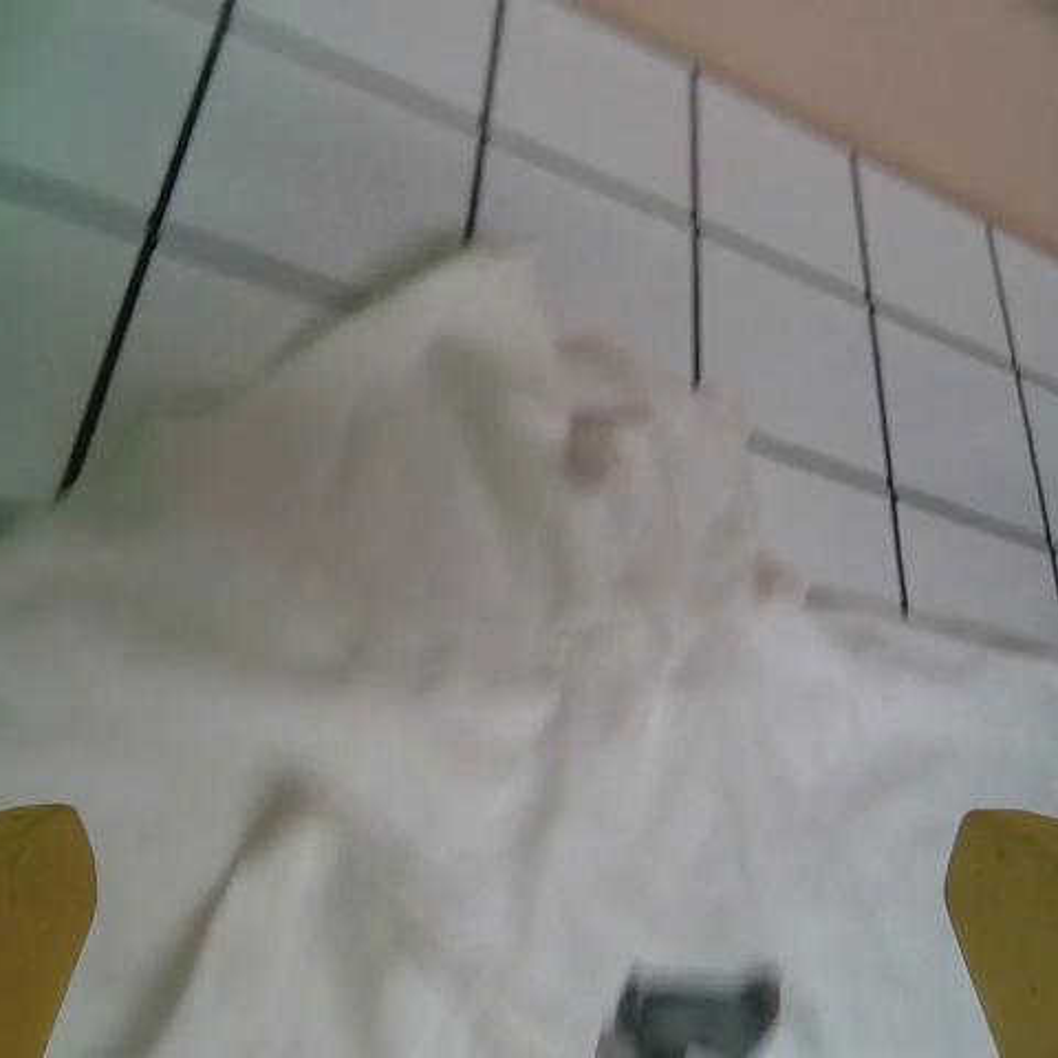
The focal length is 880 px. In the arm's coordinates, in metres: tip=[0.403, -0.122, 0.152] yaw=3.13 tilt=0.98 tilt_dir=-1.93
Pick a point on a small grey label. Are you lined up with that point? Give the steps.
Small grey label: at (693, 1015)
Where the gripper would land if it went straight down: (250, 895)
Gap right in the image: about 0.127 m
Gap up in the image: about -0.030 m
Image right, in the arm's axes = (cos(yaw), sin(yaw)) = (cos(3.13), sin(3.13)) = (-1.000, 0.012)
Image up, in the arm's axes = (-sin(yaw), cos(yaw)) = (-0.012, -1.000)
Move = gap right * image right + gap up * image up = 0.127 * (-1.000, 0.012) + (-0.030) * (-0.012, -1.000) = (-0.127, 0.032) m
New position = tip + move = (0.403, -0.122) + (-0.127, 0.032) = (0.276, -0.090) m
Distance to move = sqrt((-0.127)^2 + 0.032^2) = 0.131 m
Lined up (within 0.02 m)? 0.131 >= 0.02, so no
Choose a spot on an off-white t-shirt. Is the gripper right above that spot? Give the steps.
Off-white t-shirt: at (534, 728)
Where the gripper would land if it went straight down: (250, 895)
Gap right in the image: about 0.076 m
Gap up in the image: about 0.047 m
Image right, in the arm's axes = (cos(yaw), sin(yaw)) = (cos(3.13), sin(3.13)) = (-1.000, 0.012)
Image up, in the arm's axes = (-sin(yaw), cos(yaw)) = (-0.012, -1.000)
Move = gap right * image right + gap up * image up = 0.076 * (-1.000, 0.012) + 0.047 * (-0.012, -1.000) = (-0.077, -0.046) m
New position = tip + move = (0.403, -0.122) + (-0.077, -0.046) = (0.326, -0.168) m
Distance to move = sqrt((-0.077)^2 + (-0.046)^2) = 0.090 m
Lined up (within 0.02 m)? 0.090 >= 0.02, so no
